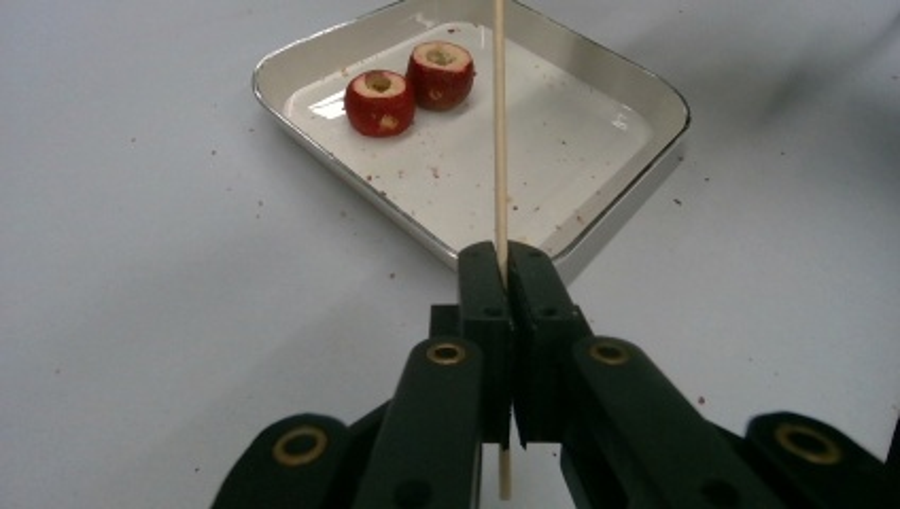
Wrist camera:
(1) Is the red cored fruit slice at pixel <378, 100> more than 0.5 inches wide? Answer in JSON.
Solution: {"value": true}
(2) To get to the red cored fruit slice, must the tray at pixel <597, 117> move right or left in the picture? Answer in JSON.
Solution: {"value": "left"}
